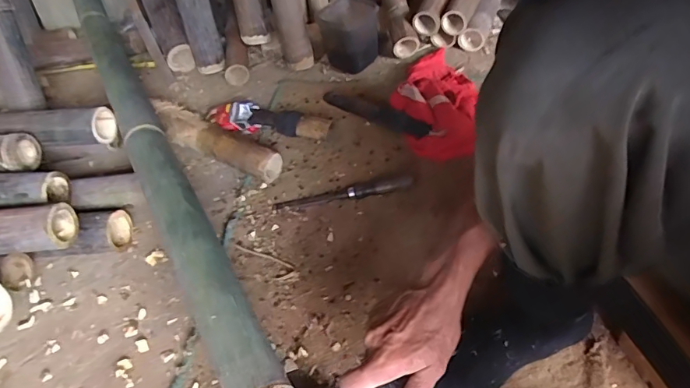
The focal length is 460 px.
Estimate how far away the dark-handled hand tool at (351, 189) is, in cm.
77.6
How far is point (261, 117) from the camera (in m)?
0.904
